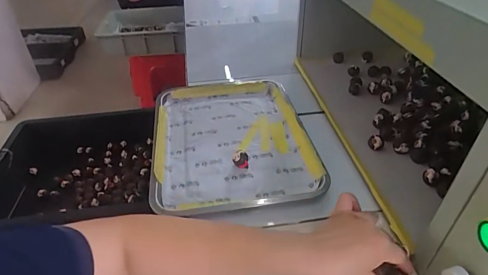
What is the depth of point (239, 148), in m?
0.583
